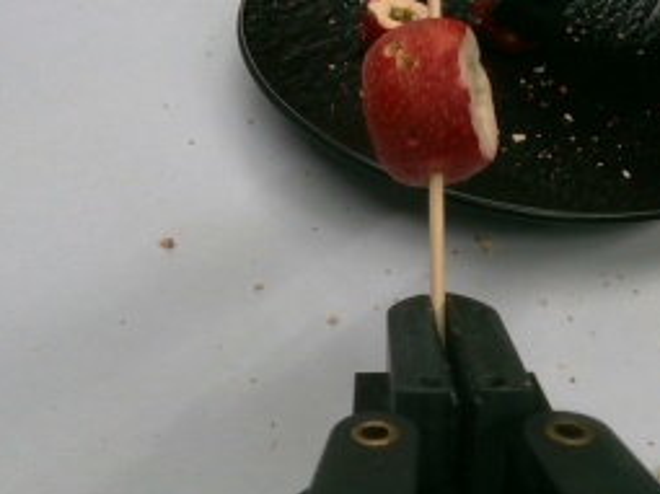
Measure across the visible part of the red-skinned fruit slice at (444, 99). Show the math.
Actual span ~ 2.1 cm
Opposite edges: (365, 120), (491, 88)
Span in the image = sqrt((491 - 365)**2 + (120 - 88)**2) = 130 px
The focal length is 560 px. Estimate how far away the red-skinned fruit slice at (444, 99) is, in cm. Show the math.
Distance = focal length * actual span / span in the image = 560 * 2.1 / 130 = 9.0 cm
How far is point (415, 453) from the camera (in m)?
0.066
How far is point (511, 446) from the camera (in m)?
0.073
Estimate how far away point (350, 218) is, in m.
0.181
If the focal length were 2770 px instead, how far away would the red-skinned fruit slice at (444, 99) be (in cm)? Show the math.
Distance = focal length * actual span / span in the image = 2770 * 2.1 / 130 = 44.7 cm
